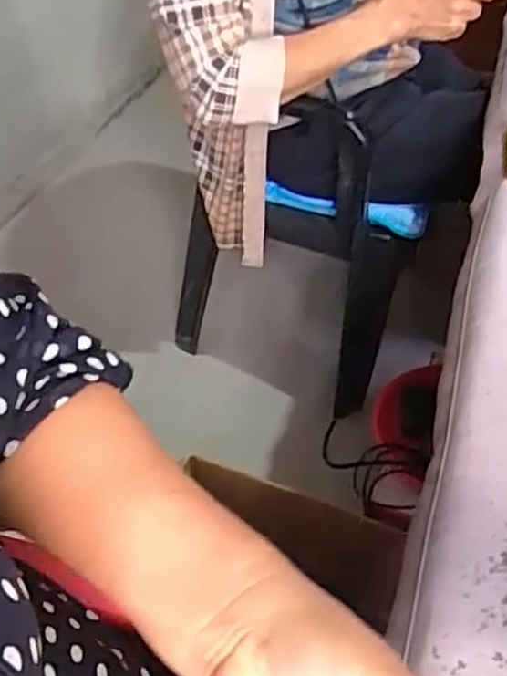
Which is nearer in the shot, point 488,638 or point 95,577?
point 95,577

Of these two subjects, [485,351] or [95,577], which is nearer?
[95,577]

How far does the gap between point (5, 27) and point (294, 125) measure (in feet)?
3.88

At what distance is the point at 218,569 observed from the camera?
0.27 metres

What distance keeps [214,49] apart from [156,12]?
0.08m

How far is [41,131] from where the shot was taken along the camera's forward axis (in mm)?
1465

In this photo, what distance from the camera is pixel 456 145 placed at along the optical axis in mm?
871

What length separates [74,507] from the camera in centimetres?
30.9

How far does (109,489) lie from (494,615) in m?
0.21

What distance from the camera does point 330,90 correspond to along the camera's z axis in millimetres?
891

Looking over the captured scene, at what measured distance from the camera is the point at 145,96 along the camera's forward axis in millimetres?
1865

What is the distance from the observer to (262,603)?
0.857ft

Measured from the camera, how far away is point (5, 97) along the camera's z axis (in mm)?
1423

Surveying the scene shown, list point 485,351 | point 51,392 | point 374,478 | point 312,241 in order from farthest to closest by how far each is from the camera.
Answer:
point 312,241
point 374,478
point 485,351
point 51,392

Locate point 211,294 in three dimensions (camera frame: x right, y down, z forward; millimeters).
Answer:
(-77, -73, 1299)

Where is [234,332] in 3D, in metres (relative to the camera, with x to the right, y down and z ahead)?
(-0.034, -0.004, 1.281)

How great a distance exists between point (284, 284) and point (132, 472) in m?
1.01

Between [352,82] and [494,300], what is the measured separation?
19.21 inches

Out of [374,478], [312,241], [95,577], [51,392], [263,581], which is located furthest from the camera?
[312,241]

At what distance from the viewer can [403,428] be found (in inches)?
36.35

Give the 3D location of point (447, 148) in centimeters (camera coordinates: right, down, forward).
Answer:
(23.2, -22.2, 87.6)

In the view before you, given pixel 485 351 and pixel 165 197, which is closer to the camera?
pixel 485 351

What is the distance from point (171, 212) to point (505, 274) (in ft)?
4.03
